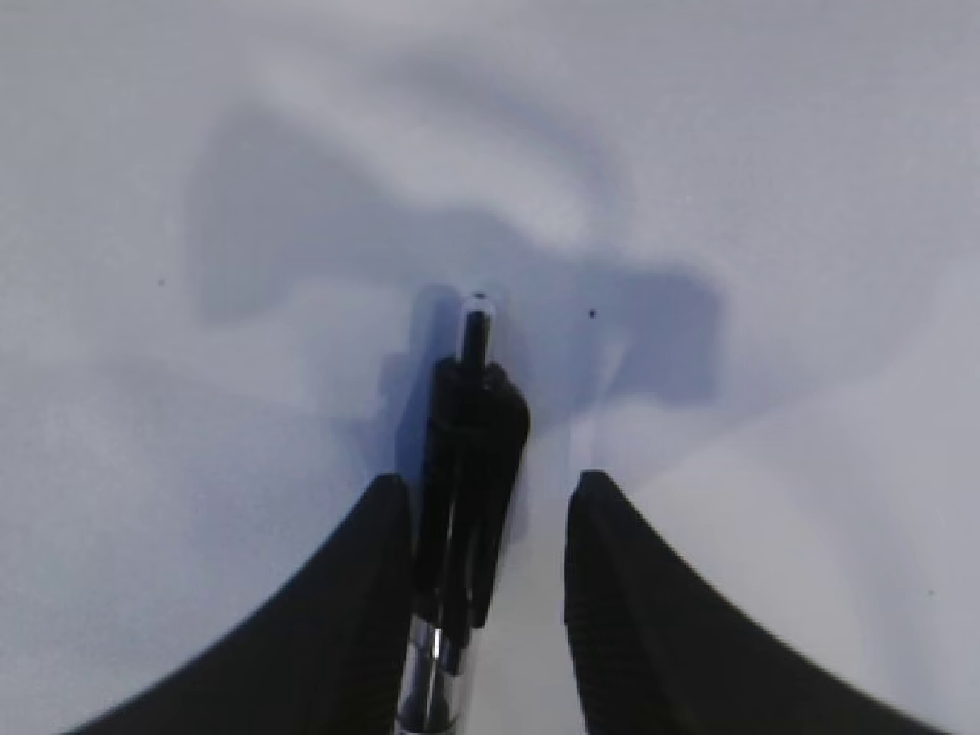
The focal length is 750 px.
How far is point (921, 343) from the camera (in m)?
0.127
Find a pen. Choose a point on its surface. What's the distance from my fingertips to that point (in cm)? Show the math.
Where the fingertips would meet: pixel (485, 496), depth: about 12.1 cm
Pen: pixel (478, 424), depth: about 11.1 cm
Ahead = object depth - fingertip depth = 11.1 - 12.1 = -1.0 cm
Right of the fingertips: about -0.1 cm
Down from the fingertips: about -1.3 cm
Total distance = sqrt(ahead^2 + right^2 + down^2) = sqrt((-1.0)^2 + (-0.1)^2 + (-1.3)^2) = 1.6 cm
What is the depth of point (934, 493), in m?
0.139
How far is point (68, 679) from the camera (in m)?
0.131
